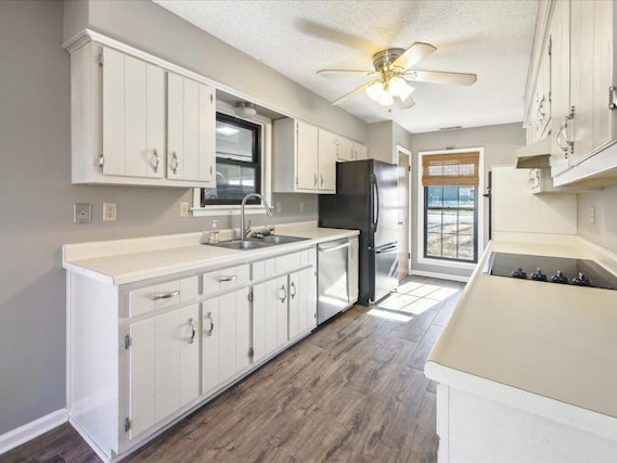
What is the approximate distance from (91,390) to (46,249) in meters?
0.82

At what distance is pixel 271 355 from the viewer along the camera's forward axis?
2.44 meters

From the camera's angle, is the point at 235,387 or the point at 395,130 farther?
the point at 395,130

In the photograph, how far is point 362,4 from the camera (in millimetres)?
2008

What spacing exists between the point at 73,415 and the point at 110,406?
0.53 m

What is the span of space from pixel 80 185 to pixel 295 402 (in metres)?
1.89

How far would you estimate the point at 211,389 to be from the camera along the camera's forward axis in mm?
1923

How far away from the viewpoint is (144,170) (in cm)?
188

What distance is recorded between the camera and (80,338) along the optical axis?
1730 mm

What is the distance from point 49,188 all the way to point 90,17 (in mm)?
957

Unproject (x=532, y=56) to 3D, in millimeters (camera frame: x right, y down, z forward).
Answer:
(1876, -1459, 2549)

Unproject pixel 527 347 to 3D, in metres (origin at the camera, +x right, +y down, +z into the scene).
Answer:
(0.54, 0.29, 0.75)

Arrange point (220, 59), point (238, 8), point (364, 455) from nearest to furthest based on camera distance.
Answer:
point (364, 455)
point (238, 8)
point (220, 59)

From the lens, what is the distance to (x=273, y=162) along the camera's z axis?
10.9 feet

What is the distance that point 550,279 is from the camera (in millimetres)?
1476

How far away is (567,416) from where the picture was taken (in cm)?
54

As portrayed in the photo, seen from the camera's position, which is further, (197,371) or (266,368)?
(266,368)

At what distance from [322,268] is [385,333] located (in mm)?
896

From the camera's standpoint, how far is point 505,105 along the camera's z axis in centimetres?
390

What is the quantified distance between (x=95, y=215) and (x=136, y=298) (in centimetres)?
74

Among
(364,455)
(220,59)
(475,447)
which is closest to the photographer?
(475,447)

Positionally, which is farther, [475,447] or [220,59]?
[220,59]

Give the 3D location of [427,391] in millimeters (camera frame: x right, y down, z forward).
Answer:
(821, 1105, 2103)
